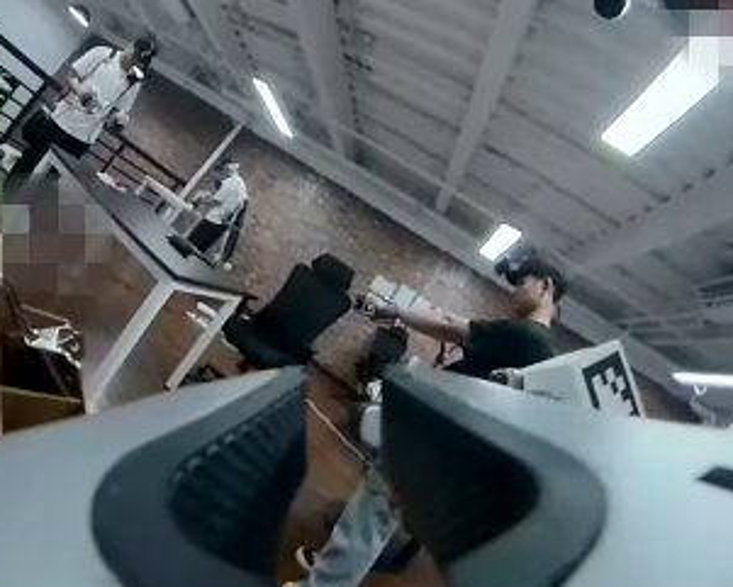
Distance of the surface at <510, 137> relative to the surface at <663, 347>, in meters? Round it. Digits only.
3.7
Roughly how far is the surface at <488, 157> from the surface at <600, 179> in the actual scene, in meters? Round it. Digits only.
1.1
The surface at <488, 157> farther than the surface at <510, 137> by, in meters? Round it. Digits only.
0.5
Is it the surface at <600, 179> or the surface at <663, 347> that's farther from the camera?
surface at <663, 347>
What's the camera depth reading for the surface at <310, 203>, in meters? Round it. Digits only.
5.0
Answer this for the image: the surface at <556, 105> closer to the camera than the surface at <595, 295>? Yes or no?
yes
